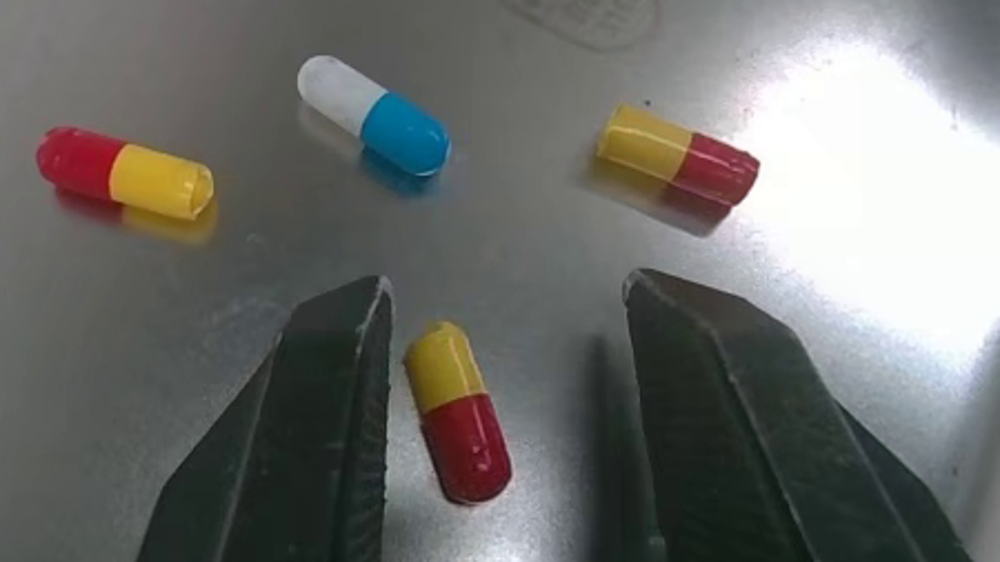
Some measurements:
1. If the items were listed from top to bottom as they appear in the image, would the red-yellow capsule located at (x=461, y=427) come after the blue-white capsule located at (x=412, y=138)?
yes
2. Reading the picture as a north-up map, is the red-yellow capsule located at (x=461, y=427) further north than the blue-white capsule located at (x=412, y=138)?
no
